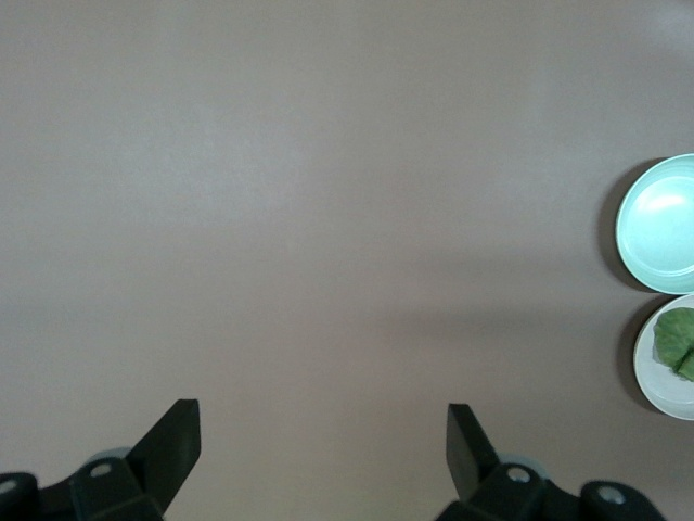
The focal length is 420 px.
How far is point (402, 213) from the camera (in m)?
0.61
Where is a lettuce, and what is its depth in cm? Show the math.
Location: (678, 339)
Opposite edges: (673, 309), (673, 371)
Size in the image = 371 − 309 = 62 px
Real size ≈ 9.6 cm
Distance from the camera = focal length × real size / size in the image = 420 × 9.6 / 62 = 65.0 cm
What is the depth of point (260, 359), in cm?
63.6
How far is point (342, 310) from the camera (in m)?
0.63
